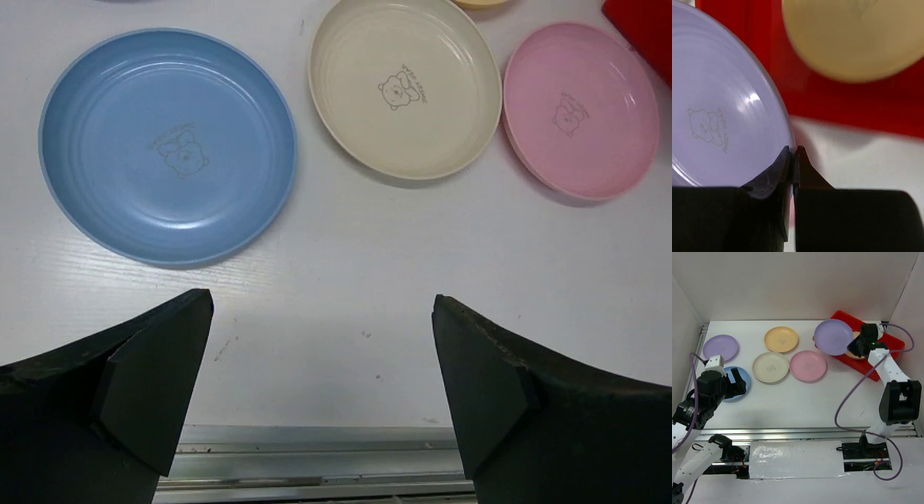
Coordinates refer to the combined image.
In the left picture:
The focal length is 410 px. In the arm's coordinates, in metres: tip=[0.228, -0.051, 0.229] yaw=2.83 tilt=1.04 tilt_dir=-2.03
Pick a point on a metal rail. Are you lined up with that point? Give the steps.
Metal rail: pixel (315, 463)
Going straight down, the gripper lands at: (268, 309)
Error right in the picture ≈ 0.046 m
Error up in the picture ≈ -0.136 m
Picture right, in the arm's axes = (cos(yaw), sin(yaw)) = (cos(2.83), sin(2.83)) = (-0.952, 0.307)
Picture up, in the arm's axes = (-sin(yaw), cos(yaw)) = (-0.307, -0.952)
Move = error right × picture right + error up × picture up = 0.046 × (-0.952, 0.307) + (-0.136) × (-0.307, -0.952) = (-0.002, 0.144) m
Target = tip + move = (0.228, -0.051) + (-0.002, 0.144) = (0.226, 0.093) m
Distance to move = √((-0.002)² + 0.144²) = 0.144 m
Lined up (within 0.02 m)? 0.144 ≥ 0.02, so no
